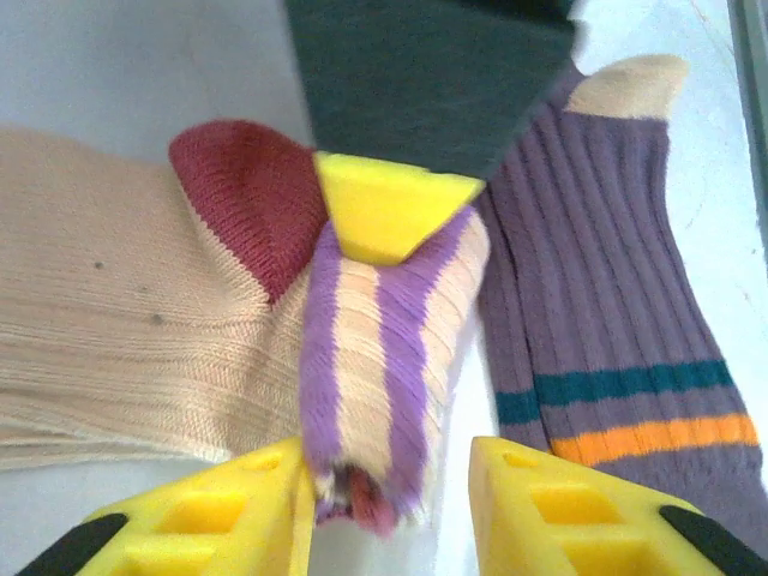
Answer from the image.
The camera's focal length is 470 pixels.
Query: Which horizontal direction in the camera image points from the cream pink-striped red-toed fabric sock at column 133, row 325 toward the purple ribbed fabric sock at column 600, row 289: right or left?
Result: right
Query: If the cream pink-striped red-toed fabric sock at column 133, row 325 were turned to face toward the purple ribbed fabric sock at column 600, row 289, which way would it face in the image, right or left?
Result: right
